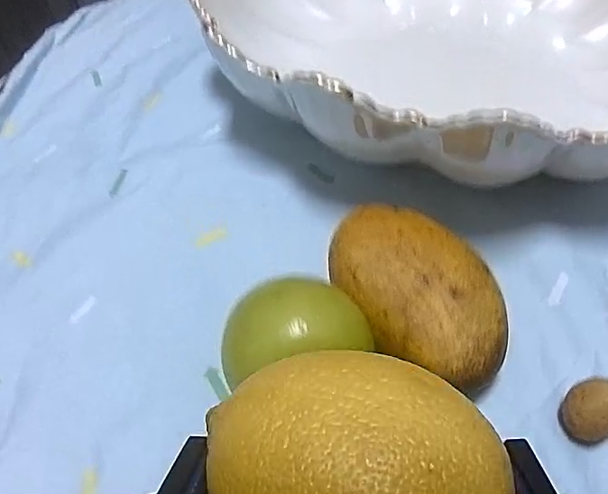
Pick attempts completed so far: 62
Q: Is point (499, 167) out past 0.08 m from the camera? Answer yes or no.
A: yes
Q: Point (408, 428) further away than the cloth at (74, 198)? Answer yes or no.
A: no
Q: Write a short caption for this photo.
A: Fruit and a scalloped white bowl on blue cloth
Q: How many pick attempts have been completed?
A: 62 pick attempts
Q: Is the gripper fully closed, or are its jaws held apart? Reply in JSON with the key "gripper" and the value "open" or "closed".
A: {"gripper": "open"}
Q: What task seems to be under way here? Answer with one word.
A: Grasping
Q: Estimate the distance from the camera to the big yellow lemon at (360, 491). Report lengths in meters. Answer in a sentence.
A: I'd say 0.081 m.
